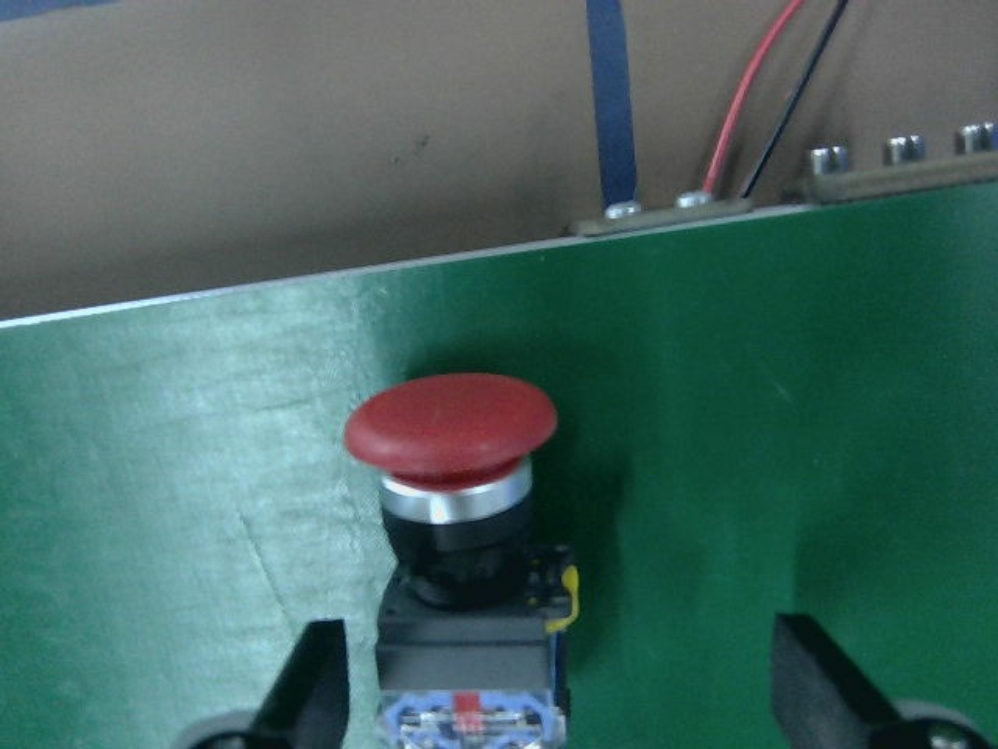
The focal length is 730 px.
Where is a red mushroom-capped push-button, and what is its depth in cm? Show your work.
Location: (442, 433)
Edge pixels: (348, 448), (556, 414)
Apparent size = sqrt((556 - 348)^2 + (448 - 414)^2) = 211 px
Physical size: about 4.0 cm
Depth = focal length * physical size / apparent size = 730 * 4.0 / 211 = 13.8 cm
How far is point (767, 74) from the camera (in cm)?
20.1
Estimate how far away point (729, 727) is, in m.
0.167
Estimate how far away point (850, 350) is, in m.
0.146
